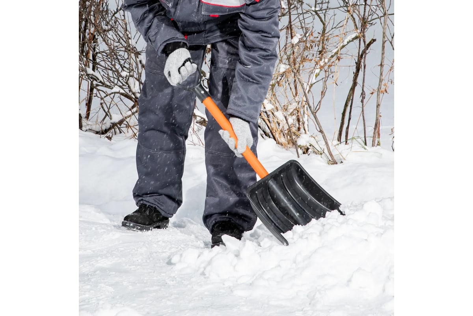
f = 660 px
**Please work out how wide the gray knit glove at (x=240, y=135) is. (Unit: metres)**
0.12

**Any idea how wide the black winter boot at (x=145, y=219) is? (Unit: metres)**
0.12

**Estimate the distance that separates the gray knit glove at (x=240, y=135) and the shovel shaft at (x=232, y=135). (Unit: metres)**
0.03

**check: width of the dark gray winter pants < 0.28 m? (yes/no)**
No.

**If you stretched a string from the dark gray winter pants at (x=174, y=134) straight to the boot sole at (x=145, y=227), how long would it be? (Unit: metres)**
0.45

